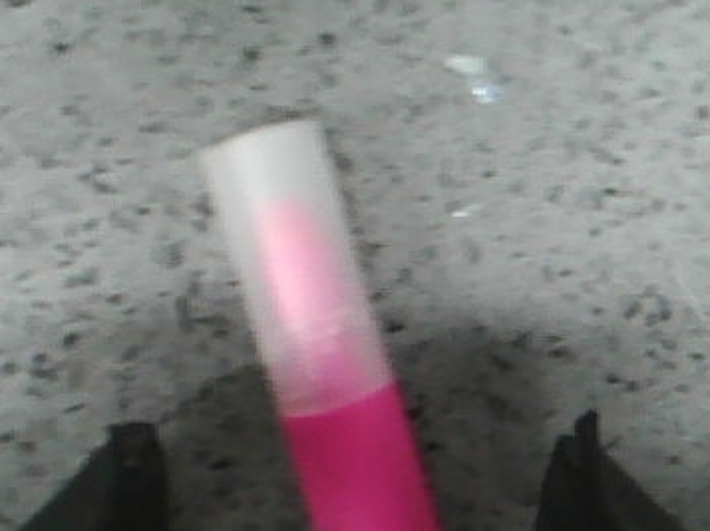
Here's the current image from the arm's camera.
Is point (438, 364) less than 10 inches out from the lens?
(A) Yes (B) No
A
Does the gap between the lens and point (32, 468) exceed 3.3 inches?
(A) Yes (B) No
A
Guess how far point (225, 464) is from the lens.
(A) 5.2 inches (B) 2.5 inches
A
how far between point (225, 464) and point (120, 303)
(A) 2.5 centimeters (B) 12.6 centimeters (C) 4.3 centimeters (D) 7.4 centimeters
A
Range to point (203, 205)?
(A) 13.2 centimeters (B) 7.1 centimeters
A
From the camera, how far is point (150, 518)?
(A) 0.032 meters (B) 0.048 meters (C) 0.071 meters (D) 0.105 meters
D
